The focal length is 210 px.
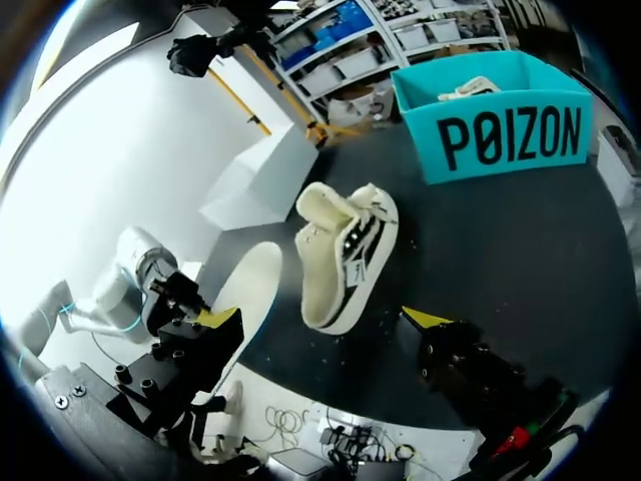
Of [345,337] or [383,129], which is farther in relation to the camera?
[383,129]

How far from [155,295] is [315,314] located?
23.9cm

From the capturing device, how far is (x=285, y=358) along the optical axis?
322 millimetres

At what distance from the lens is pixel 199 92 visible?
1402 mm

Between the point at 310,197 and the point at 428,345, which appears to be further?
the point at 310,197

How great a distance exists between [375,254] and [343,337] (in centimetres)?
13.4

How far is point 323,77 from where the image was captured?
1.75 metres

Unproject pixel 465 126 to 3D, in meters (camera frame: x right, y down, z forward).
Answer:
(0.212, -0.165, 0.228)

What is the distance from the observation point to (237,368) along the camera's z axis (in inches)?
52.53

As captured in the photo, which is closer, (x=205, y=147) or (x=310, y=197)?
(x=310, y=197)

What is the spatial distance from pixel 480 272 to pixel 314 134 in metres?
2.32

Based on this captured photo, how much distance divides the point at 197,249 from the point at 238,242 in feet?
3.46

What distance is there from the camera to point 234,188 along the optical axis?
31.78 inches

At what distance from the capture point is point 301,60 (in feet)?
5.46

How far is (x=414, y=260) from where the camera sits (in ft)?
0.97

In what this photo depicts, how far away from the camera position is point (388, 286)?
298 mm

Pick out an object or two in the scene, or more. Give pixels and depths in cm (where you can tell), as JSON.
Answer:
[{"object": "shoe", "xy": [346, 252], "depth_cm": 27.2}, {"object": "insole", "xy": [251, 291]}]

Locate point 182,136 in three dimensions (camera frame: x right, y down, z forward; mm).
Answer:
(-1148, -837, 1327)
